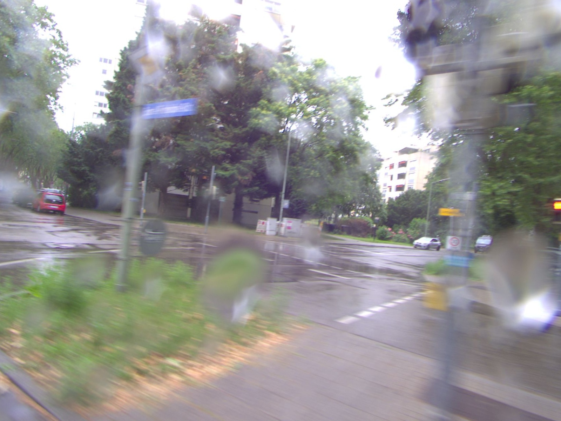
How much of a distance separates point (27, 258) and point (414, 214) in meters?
61.8

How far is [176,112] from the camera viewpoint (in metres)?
4.42

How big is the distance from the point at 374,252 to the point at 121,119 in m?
22.6

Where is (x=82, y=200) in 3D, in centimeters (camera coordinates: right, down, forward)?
(-2177, -104, 3856)

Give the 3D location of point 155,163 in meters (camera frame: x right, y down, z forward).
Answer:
(-9.63, -3.49, 26.95)

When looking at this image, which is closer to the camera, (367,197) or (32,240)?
(32,240)

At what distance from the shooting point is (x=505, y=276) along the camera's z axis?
44.0ft

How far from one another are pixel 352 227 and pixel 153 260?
152 ft

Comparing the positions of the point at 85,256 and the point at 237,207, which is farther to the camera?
the point at 237,207

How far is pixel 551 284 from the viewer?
48.4 feet

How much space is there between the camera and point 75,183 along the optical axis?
3339 centimetres

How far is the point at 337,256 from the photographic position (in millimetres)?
17350

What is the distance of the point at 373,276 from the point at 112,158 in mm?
30316

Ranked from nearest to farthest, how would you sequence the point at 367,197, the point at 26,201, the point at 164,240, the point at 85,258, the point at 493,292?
the point at 164,240, the point at 85,258, the point at 493,292, the point at 26,201, the point at 367,197

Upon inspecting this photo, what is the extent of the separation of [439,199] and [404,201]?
5753mm

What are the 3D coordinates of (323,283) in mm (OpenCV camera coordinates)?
(1133, 1842, 8987)

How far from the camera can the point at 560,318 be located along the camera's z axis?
836 cm

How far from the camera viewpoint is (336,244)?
97.0 ft

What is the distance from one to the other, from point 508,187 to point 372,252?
921 centimetres

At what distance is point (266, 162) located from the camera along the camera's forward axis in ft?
92.7

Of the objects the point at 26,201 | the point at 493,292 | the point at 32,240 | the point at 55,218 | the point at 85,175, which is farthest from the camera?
the point at 85,175

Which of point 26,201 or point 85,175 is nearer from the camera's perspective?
point 26,201

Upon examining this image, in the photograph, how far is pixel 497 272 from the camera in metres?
13.7
